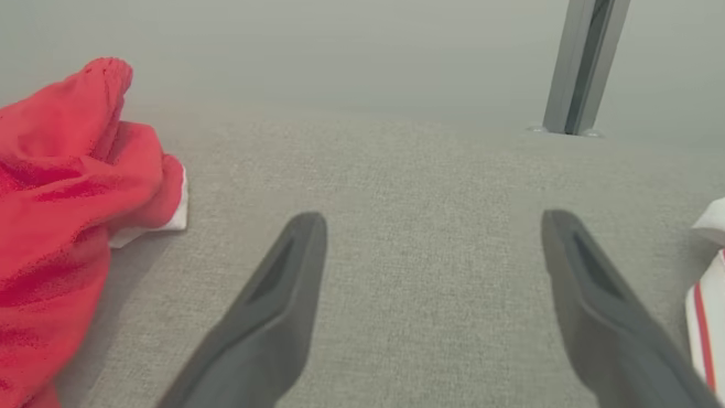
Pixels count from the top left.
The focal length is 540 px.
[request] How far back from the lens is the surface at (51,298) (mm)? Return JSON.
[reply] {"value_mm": 214}
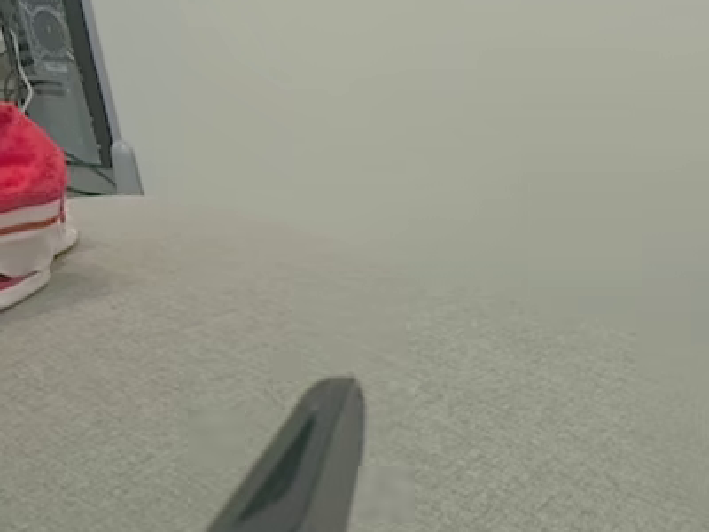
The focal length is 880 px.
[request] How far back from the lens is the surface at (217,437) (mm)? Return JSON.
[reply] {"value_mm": 300}
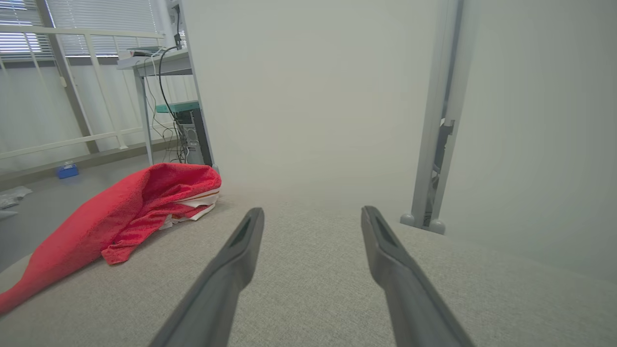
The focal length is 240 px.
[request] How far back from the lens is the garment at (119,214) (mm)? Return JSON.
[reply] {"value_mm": 339}
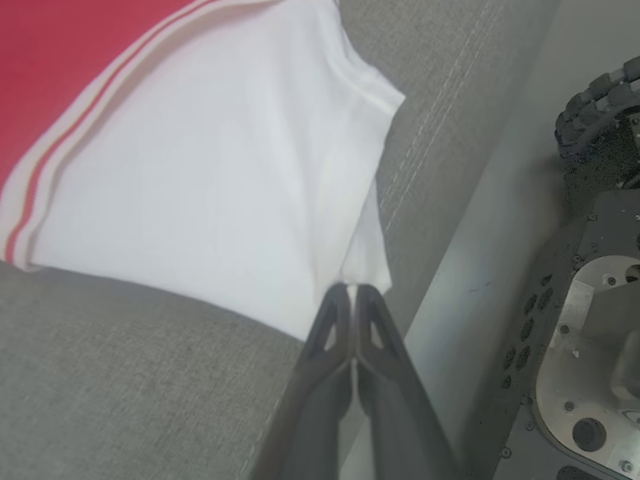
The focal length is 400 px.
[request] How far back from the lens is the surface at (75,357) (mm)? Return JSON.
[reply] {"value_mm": 144}
